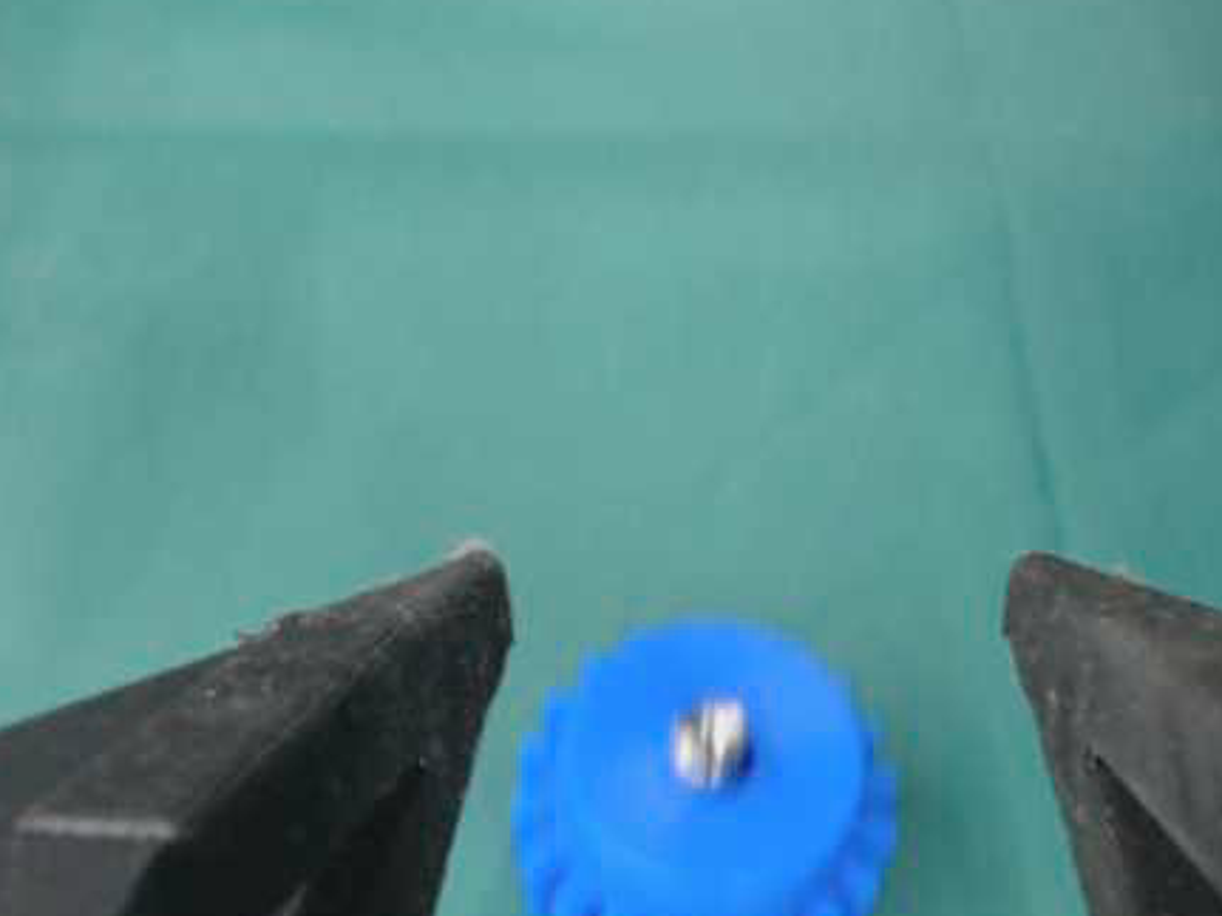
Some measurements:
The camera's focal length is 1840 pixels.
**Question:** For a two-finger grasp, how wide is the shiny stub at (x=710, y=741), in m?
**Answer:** Approximately 0.013 m.

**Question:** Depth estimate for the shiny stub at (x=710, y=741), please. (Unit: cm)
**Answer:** Approximately 28.9 cm.

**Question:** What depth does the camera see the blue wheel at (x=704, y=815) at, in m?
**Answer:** Approximately 0.288 m.

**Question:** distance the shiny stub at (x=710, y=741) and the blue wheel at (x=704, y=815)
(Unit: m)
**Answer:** Approximately 0.011 m.

